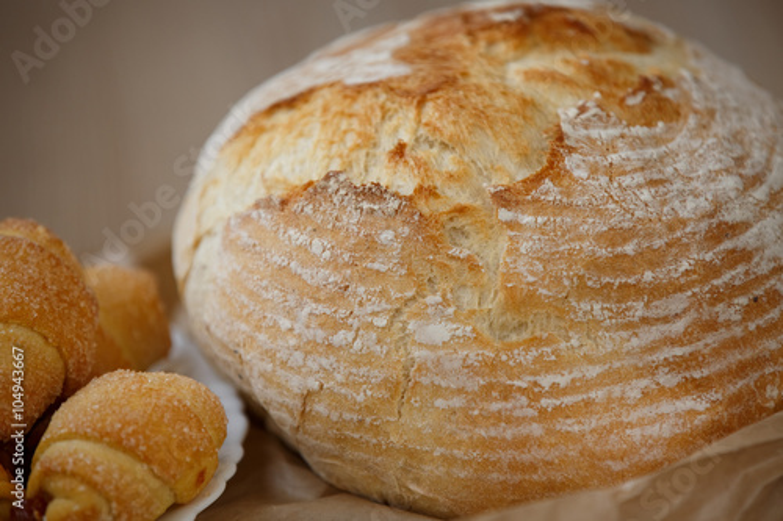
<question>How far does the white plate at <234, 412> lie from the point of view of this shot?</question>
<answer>about 0.591m</answer>
